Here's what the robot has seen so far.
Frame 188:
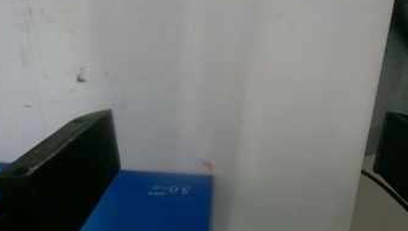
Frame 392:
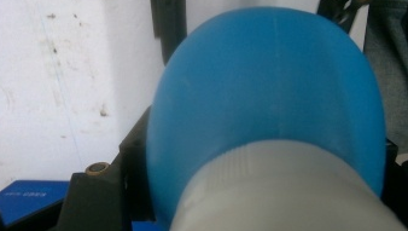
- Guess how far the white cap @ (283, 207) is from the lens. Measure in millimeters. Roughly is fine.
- 52mm
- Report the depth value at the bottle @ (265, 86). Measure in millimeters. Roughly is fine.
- 75mm
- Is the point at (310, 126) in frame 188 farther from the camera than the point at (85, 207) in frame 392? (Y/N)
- Y
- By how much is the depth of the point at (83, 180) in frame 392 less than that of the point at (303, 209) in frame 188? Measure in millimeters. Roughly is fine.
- 177mm
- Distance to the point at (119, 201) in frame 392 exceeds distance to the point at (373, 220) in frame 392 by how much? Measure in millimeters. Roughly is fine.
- 23mm
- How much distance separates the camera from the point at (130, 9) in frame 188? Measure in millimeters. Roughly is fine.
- 213mm
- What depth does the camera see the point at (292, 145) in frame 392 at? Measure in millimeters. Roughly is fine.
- 69mm
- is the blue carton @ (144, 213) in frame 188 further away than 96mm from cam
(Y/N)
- Y
